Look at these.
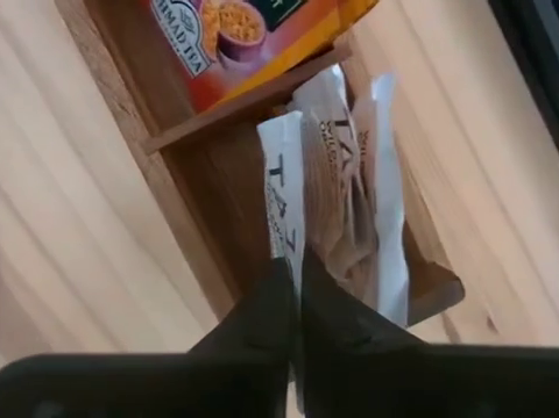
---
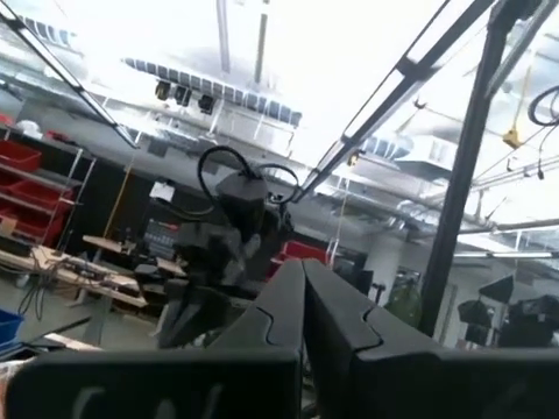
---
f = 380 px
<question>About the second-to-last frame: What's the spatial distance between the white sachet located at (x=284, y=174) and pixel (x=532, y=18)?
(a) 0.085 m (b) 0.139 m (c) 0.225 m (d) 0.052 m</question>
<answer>b</answer>
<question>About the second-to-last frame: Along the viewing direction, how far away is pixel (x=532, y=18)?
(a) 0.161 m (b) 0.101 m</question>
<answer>a</answer>
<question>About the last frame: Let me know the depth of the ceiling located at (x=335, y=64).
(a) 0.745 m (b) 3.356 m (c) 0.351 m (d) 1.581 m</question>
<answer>b</answer>
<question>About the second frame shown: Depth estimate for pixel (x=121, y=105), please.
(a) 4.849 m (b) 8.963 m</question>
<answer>a</answer>
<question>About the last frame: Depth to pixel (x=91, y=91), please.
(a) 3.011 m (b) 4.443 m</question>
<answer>b</answer>
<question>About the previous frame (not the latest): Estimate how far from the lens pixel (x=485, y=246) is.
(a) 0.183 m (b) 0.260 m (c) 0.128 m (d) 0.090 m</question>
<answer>a</answer>
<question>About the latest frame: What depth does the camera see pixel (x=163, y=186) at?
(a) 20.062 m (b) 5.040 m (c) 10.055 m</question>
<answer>b</answer>
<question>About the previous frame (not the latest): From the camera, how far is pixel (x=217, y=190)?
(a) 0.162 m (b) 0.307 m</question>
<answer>a</answer>
